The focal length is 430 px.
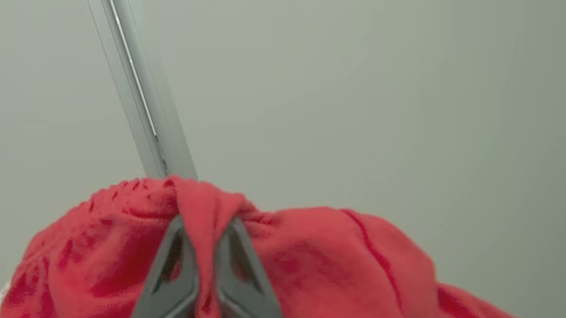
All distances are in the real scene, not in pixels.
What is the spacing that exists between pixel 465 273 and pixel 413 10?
0.51 m

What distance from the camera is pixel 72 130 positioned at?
1.714 feet

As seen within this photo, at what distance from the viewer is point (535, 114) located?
3.342 ft

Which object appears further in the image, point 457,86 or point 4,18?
point 457,86

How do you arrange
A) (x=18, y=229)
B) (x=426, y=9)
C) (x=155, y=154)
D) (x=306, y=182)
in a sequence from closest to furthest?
(x=18, y=229) → (x=155, y=154) → (x=306, y=182) → (x=426, y=9)

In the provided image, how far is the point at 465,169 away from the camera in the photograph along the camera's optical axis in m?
0.88

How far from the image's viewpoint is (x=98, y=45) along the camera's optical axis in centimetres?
55.4

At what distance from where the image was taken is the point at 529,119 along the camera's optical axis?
1.00m

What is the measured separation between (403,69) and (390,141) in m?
0.14

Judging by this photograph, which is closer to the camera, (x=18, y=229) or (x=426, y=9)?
(x=18, y=229)

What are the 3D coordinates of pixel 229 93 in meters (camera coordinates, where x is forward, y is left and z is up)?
(0.638, 0.081, 0.098)

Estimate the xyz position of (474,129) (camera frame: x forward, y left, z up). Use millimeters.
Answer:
(910, -375, 55)

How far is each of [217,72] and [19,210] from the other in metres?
0.33

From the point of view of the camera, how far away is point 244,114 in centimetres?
64.7

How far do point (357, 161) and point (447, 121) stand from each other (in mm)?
235

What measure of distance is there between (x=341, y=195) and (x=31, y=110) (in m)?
0.48

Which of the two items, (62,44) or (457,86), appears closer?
(62,44)

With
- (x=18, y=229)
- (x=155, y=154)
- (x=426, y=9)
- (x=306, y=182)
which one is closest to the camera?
(x=18, y=229)

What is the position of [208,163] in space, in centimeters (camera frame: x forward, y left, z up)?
(60.7, 10.7, -0.7)

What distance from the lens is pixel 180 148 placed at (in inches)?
23.29

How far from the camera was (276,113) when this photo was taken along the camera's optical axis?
677mm

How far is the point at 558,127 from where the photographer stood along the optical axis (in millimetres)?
1059

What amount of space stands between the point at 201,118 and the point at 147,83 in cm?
9.0
